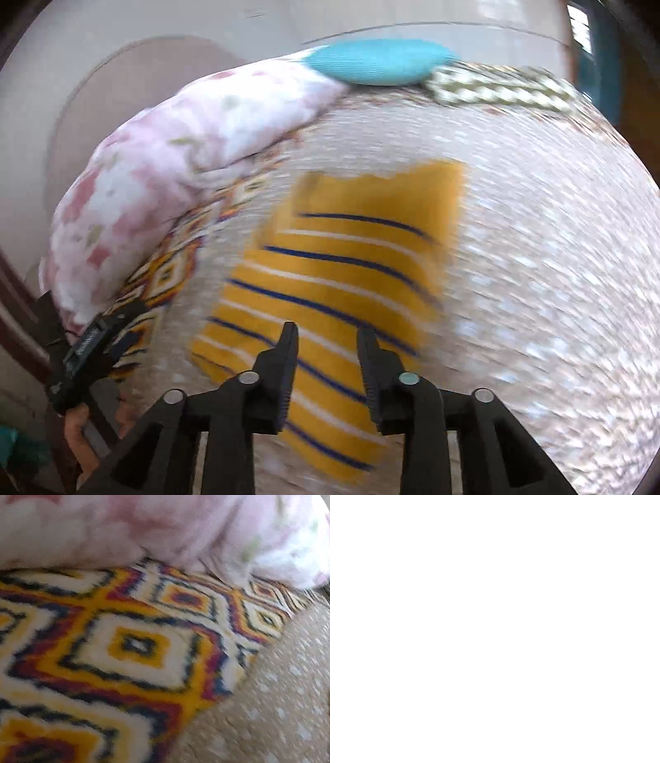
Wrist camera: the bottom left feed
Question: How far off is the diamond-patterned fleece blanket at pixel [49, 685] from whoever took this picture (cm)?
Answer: Approx. 16 centimeters.

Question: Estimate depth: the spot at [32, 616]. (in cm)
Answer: Approx. 20 centimeters.

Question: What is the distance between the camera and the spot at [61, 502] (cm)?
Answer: Approx. 19 centimeters.

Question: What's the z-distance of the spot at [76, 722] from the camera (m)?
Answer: Approx. 0.15 meters.

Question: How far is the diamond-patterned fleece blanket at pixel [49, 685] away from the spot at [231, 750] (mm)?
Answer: Approx. 128 millimeters.

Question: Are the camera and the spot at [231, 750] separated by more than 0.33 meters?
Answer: No.

